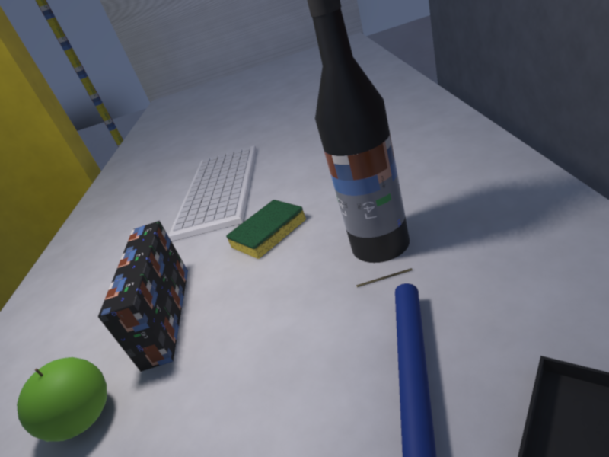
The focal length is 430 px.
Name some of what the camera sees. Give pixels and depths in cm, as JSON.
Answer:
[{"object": "sponge", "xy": [266, 228], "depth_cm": 62.4}, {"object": "bottle", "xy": [357, 144], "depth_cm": 44.1}, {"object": "keyboard", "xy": [216, 195], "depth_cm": 78.2}]

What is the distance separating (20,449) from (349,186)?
447mm

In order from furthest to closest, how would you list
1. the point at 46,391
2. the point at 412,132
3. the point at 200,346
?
the point at 412,132 > the point at 200,346 > the point at 46,391

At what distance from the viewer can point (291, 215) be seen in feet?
2.077

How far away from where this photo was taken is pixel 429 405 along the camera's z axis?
344 millimetres

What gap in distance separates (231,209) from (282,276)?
0.683 feet

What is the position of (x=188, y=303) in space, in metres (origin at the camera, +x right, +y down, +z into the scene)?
(-0.155, 0.100, 0.571)

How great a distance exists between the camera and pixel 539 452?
0.307 meters

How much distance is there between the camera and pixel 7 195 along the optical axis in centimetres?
115.3

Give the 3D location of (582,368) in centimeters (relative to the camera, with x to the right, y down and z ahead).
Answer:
(21.7, 10.9, 33.2)

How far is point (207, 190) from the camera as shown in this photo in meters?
0.813

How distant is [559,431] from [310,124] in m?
0.804

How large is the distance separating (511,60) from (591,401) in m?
1.107

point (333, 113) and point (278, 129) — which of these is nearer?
point (333, 113)

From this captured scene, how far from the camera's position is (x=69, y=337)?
0.585 m

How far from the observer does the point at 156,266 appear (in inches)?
20.69

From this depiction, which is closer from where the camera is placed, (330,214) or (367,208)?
(367,208)

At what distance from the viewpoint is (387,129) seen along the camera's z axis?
0.455 m
